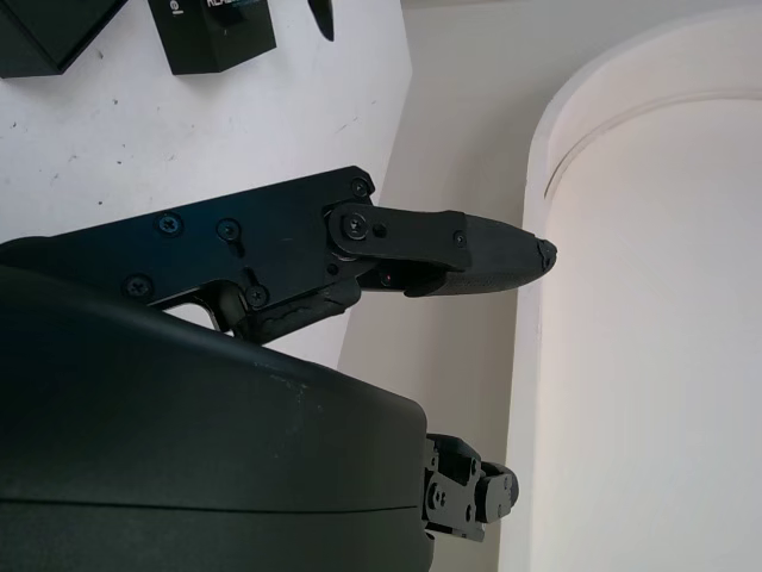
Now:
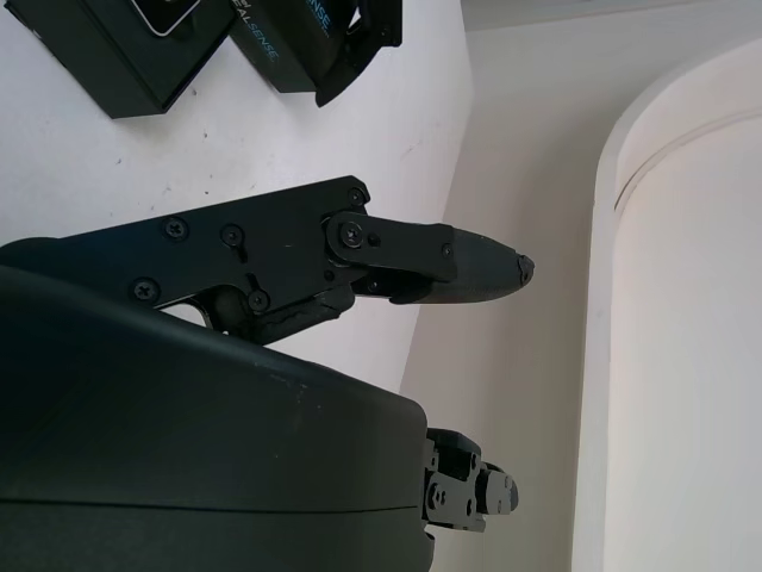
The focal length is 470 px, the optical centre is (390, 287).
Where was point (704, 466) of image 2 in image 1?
[619, 429]
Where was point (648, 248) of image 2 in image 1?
[575, 228]
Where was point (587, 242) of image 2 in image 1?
[520, 222]
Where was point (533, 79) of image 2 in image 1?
[471, 60]
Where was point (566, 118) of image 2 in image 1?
[502, 101]
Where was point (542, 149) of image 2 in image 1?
[479, 130]
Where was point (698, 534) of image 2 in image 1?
[612, 489]
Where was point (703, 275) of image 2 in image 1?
[623, 254]
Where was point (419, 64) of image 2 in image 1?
[353, 40]
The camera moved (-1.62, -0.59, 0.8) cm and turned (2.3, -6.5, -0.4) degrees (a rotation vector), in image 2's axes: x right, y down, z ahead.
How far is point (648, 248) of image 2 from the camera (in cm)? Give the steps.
Match in image 1: (575, 228)
Lens distortion: small
Without the rotation = (575, 228) rotated by (-2.3, 6.5, 0.4) degrees = (639, 246)
Parallax in x = 639 − 648 = -9 px, too small to triangulate
Depth by eye ≈ 92.1 cm
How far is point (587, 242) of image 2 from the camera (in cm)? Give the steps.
Match in image 1: (520, 222)
Lens distortion: small
Without the rotation = (520, 222) rotated by (-2.3, 6.5, 0.4) degrees = (579, 240)
Parallax in x = 579 − 587 = -8 px, too small to triangulate
Depth by eye ≈ 98.6 cm
